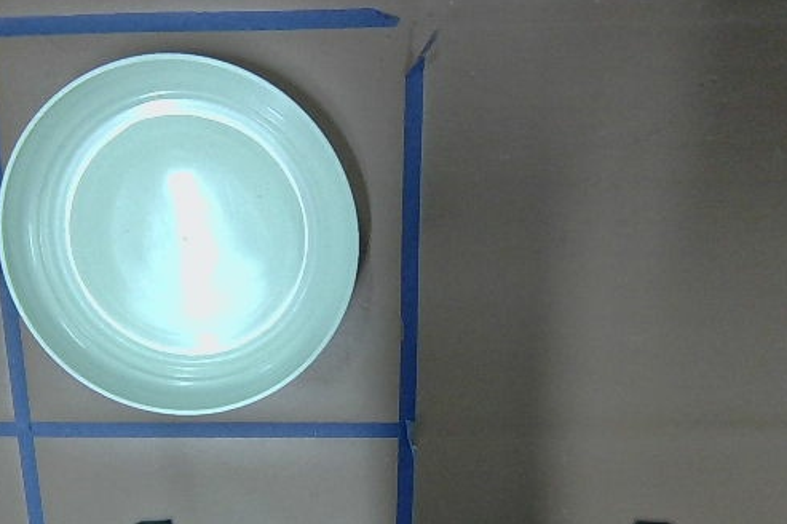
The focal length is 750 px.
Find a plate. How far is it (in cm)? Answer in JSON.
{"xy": [181, 238], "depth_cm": 42.3}
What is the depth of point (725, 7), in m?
0.388
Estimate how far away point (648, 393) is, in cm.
44.5
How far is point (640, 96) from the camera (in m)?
0.401
